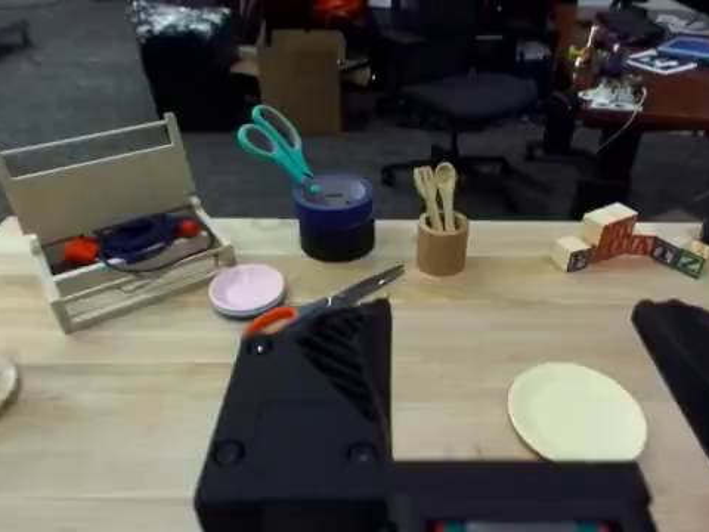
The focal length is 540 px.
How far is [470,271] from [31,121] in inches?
146.23

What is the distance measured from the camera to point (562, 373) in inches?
19.43

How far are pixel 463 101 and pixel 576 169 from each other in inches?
39.86

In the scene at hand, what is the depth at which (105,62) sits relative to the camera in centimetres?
462.3

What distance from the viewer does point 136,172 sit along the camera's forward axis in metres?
0.64

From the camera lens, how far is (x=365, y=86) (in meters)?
3.43

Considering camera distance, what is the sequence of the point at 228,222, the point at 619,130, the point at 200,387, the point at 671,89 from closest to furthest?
the point at 200,387
the point at 228,222
the point at 619,130
the point at 671,89

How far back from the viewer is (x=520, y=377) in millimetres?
487

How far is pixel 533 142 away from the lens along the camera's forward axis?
301.1 cm

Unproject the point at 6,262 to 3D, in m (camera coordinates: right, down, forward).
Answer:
(-0.410, -0.004, 0.667)

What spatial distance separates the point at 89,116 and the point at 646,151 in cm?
344.7

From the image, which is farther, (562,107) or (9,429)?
(562,107)

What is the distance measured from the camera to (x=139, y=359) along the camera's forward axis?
1.737ft

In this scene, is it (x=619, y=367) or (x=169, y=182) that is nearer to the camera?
(x=619, y=367)

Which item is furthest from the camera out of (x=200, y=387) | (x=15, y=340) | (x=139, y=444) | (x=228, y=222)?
(x=228, y=222)

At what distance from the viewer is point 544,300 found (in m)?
0.58

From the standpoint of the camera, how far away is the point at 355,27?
137.04 inches

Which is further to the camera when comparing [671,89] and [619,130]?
[671,89]

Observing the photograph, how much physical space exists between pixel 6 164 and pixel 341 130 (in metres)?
2.86

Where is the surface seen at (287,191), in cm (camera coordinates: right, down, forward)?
(-32.9, -37.0, 270.3)

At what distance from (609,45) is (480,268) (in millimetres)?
1713

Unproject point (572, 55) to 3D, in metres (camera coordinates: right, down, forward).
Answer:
(0.717, -0.692, 1.729)

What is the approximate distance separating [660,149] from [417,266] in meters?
2.98
